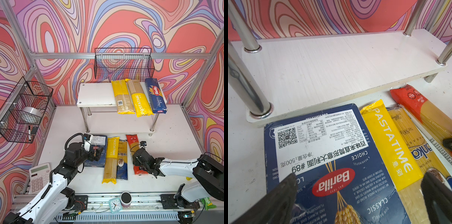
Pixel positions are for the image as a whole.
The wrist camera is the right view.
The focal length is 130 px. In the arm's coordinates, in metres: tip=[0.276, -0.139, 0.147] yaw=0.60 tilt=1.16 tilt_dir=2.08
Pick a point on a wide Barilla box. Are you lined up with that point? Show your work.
Wide Barilla box: at (325, 147)
Spot straight below the gripper: (347, 193)
Offset right in the image ≈ -0.032 m
Offset up in the image ≈ 0.047 m
Image right, in the arm's axes = (cos(yaw), sin(yaw)) = (cos(0.60), sin(0.60)) = (0.825, 0.565)
Image up, in the arm's axes = (-sin(yaw), cos(yaw)) = (-0.565, 0.825)
Move = offset right × image right + offset up × image up = -0.032 × (0.825, 0.565) + 0.047 × (-0.565, 0.825) = (-0.053, 0.021) m
Target = tip + move = (0.276, -0.139) + (-0.053, 0.021) = (0.223, -0.118) m
Length of the move = √((-0.053)² + 0.021²) = 0.057 m
Lined up (within 0.02 m)? 0.057 ≥ 0.02, so no
